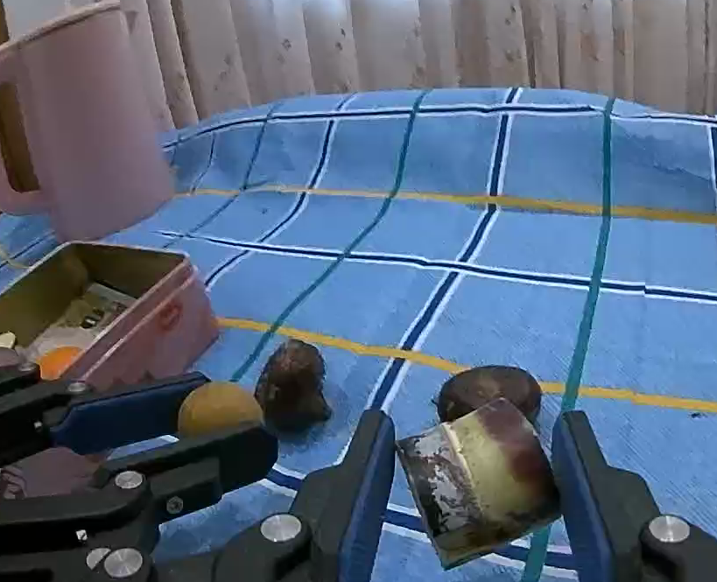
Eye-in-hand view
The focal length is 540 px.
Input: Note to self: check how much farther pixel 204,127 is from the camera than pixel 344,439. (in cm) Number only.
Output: 34.3
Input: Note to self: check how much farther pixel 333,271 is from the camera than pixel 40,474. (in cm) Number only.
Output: 13.2
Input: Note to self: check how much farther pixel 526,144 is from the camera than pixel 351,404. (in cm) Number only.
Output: 12.7
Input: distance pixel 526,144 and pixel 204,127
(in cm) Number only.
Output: 36.0
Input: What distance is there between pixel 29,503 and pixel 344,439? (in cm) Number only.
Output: 13.5
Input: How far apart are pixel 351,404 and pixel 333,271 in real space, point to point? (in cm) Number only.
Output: 11.7
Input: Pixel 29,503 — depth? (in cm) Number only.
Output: 9.8
